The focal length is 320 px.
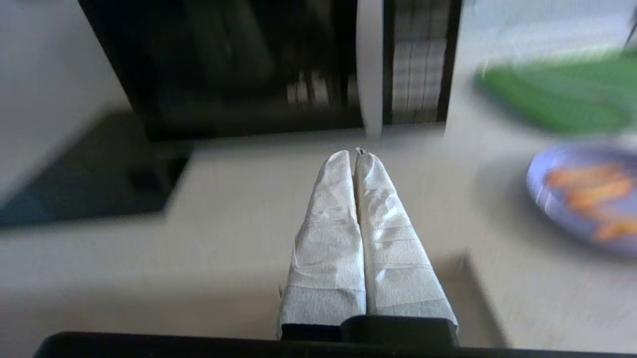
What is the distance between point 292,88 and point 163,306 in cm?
32.4

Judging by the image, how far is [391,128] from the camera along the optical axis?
49.8cm

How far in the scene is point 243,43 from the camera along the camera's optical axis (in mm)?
432

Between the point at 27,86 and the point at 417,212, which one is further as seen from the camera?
the point at 27,86

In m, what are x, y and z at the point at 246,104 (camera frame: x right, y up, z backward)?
(-0.113, 0.114, -0.489)

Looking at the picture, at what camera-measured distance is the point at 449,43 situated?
1.368 ft

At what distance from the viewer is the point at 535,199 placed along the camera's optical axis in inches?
14.61

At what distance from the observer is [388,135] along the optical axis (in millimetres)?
486

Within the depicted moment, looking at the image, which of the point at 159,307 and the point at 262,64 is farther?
the point at 262,64

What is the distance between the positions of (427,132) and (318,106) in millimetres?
170

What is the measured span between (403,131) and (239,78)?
0.256m

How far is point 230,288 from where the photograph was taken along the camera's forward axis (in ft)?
1.066

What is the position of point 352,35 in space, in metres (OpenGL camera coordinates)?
(0.043, 0.189, -0.420)

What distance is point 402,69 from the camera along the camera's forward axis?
44.0 cm

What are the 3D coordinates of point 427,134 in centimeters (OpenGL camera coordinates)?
(16.2, 6.6, -47.9)

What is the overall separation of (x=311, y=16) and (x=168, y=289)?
365 mm

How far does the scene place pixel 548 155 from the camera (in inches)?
15.97

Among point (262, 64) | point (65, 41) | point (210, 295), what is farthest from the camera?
point (65, 41)

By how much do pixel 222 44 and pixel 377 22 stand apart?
0.685 ft

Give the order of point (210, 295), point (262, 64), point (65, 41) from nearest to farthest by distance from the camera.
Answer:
point (210, 295), point (262, 64), point (65, 41)

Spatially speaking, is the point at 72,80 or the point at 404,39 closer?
the point at 404,39

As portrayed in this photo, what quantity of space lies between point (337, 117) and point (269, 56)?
0.432 feet

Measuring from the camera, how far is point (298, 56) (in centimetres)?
44.1
